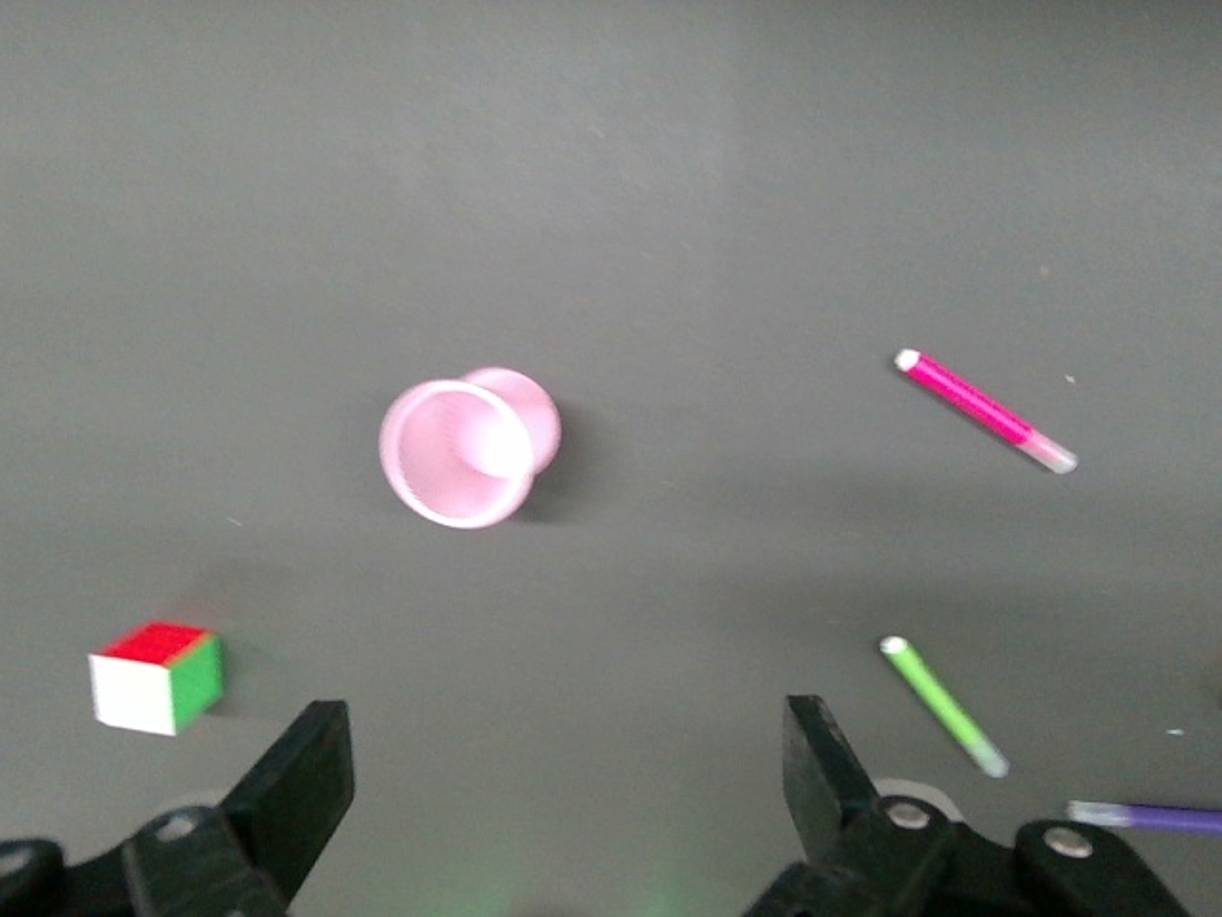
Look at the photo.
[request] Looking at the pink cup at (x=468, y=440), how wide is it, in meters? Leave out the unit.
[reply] 0.092
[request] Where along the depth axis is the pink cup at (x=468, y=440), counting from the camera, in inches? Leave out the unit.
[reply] 21.1
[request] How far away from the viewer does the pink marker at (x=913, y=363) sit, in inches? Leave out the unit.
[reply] 18.8
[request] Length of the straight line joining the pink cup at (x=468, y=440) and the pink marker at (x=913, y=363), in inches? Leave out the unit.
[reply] 12.1
